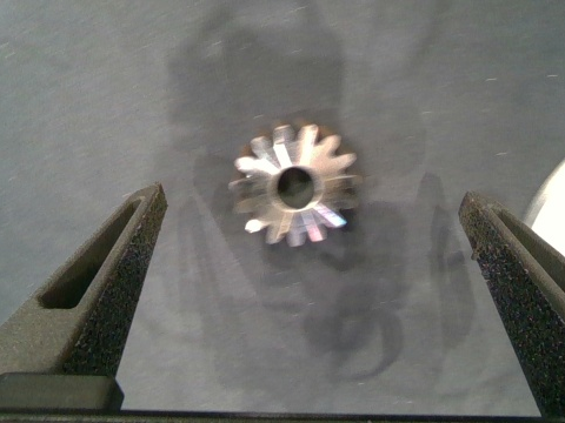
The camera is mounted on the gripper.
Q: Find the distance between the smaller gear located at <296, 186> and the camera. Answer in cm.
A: 13.5
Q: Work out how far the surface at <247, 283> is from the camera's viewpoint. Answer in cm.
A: 16.8
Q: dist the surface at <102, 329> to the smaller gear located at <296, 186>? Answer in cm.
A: 7.7
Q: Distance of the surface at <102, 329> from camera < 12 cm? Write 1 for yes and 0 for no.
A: 1
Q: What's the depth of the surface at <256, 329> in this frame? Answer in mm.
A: 177
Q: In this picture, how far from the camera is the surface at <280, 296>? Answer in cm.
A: 17.2
